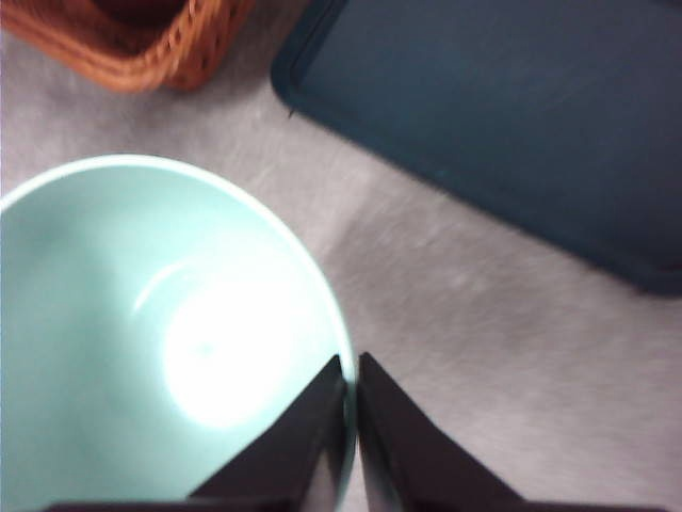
Which is at a greater distance from the camera, the spot at (652, 381) or the spot at (492, 19)?
Answer:
the spot at (492, 19)
am i right that the spot at (374, 179) is further from camera than the spot at (62, 277)
(yes/no)
Answer:
yes
How far off is the spot at (626, 122) from the spot at (652, 381)?
Answer:
13.1 centimeters
camera to the spot at (477, 90) distance pls
Answer:
27.2 centimeters
Let me know the depth of the spot at (412, 369).
Answer:
25.0 centimeters
Please compute the straight-line distance between the spot at (62, 277) and the spot at (412, 369).
Answer:
16.6 centimeters
Could you work out the distance between the spot at (492, 19) and the spot at (374, 179)?
Answer:
11.5 centimeters
